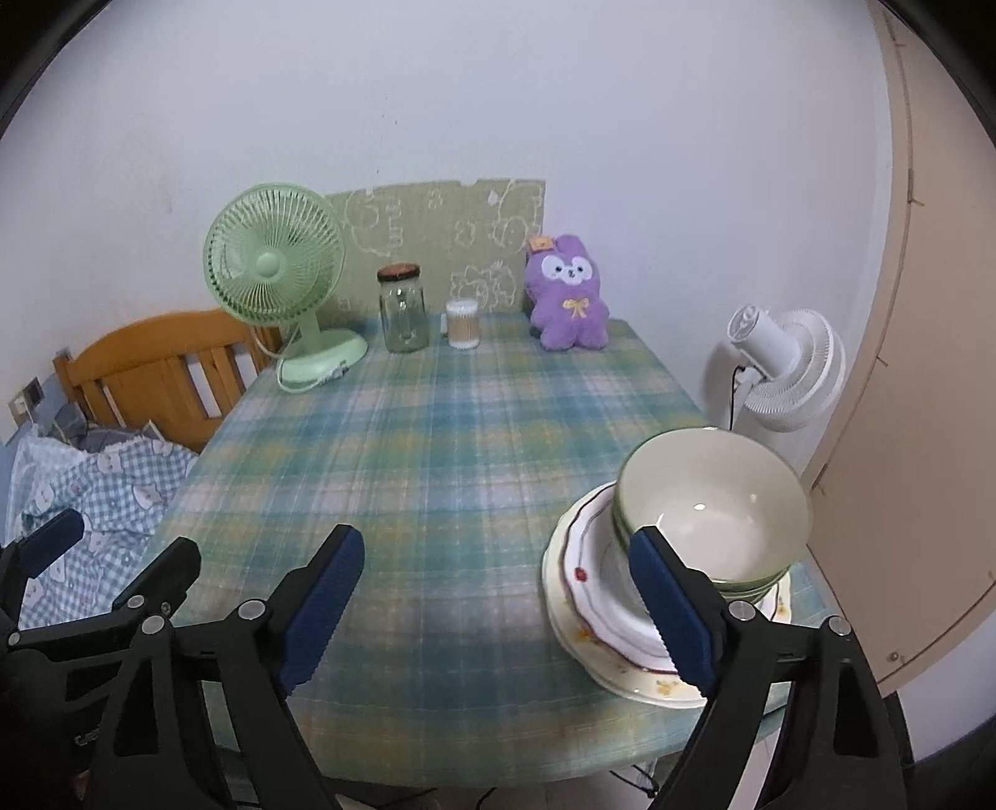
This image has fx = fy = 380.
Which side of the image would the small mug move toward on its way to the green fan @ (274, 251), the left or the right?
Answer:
Left.
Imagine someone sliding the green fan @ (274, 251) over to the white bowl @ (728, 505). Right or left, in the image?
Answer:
Right.
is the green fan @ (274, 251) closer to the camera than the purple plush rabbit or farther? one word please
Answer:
Closer.
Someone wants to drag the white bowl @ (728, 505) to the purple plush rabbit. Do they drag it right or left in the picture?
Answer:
Left.
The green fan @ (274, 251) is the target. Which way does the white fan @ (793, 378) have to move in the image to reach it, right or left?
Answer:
Left.
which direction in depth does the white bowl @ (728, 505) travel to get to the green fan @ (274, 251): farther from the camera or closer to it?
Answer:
Farther.
